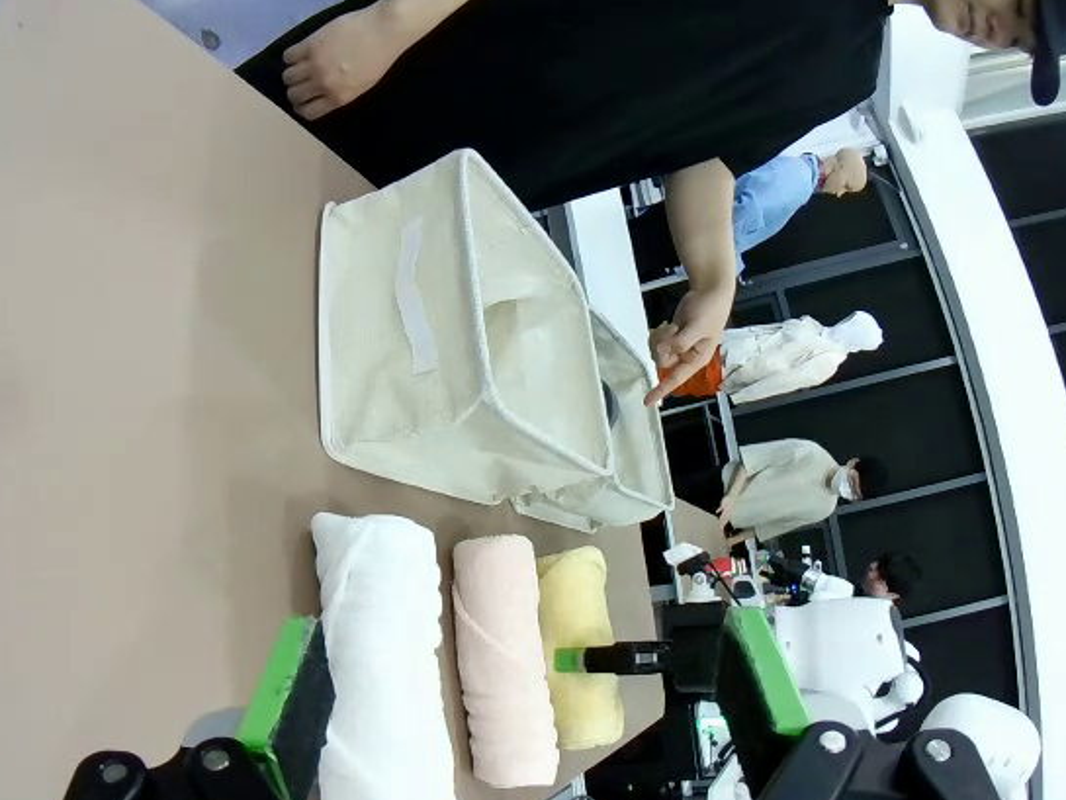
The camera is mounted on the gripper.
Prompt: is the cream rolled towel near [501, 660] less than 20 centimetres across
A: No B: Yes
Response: B

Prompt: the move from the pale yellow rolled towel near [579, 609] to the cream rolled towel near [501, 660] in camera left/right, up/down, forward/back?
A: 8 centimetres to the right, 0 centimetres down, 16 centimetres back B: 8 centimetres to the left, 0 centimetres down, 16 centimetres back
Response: B

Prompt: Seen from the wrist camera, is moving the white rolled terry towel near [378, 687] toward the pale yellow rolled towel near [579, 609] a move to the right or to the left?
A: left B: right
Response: B

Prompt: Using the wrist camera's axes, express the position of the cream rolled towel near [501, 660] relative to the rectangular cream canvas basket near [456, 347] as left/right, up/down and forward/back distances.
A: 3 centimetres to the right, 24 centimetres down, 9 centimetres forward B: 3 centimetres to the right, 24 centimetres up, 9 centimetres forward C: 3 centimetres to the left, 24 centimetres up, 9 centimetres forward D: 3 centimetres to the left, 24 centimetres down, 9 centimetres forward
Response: A

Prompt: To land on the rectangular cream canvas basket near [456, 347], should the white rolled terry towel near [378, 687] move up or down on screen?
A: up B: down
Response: A

